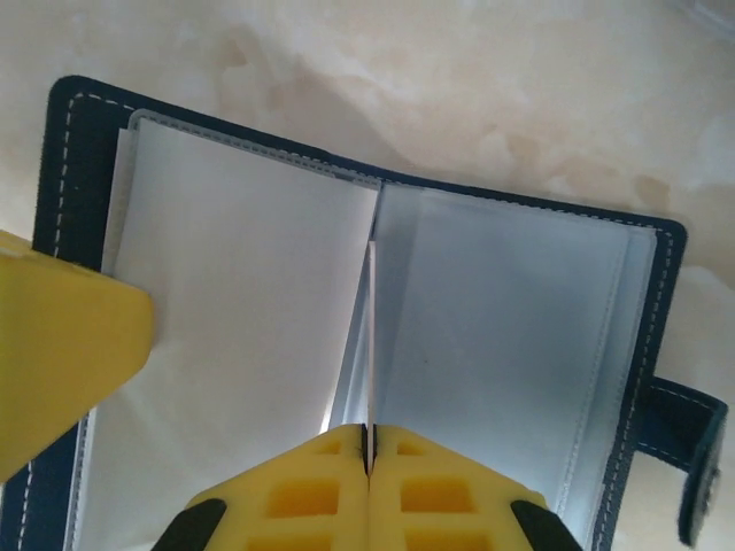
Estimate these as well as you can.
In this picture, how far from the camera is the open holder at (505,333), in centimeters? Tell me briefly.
Its depth is about 12.8cm.
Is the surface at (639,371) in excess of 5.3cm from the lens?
Yep
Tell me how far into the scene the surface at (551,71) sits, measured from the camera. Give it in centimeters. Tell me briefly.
Its depth is about 12.6cm.
